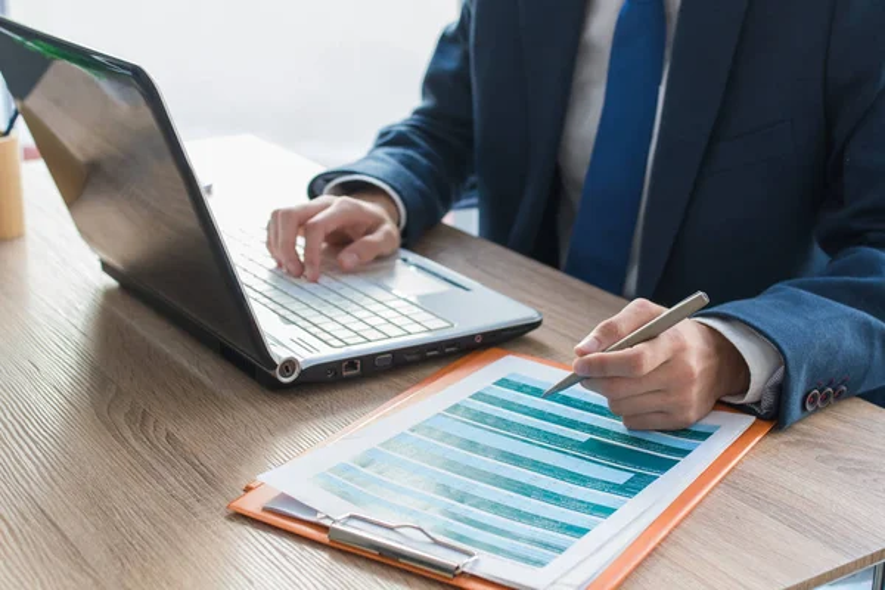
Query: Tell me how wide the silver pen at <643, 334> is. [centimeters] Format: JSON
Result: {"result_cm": 1}
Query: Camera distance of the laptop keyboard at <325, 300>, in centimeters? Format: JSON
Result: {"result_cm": 129}
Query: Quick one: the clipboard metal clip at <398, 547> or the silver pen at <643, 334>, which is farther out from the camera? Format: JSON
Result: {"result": "silver pen"}
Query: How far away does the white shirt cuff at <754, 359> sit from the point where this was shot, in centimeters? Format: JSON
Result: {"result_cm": 114}
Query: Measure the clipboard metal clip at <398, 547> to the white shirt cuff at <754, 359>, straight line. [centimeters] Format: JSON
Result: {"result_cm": 31}
